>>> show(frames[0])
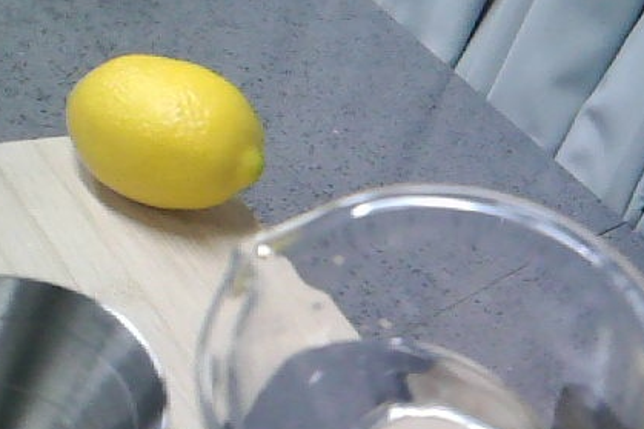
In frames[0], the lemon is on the left.
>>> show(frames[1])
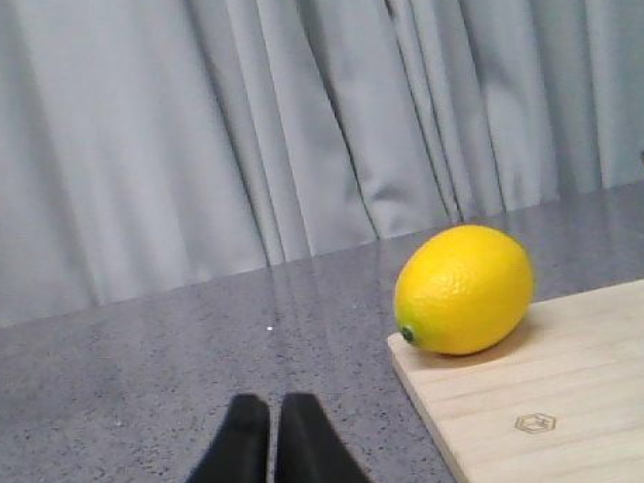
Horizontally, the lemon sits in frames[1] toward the right.
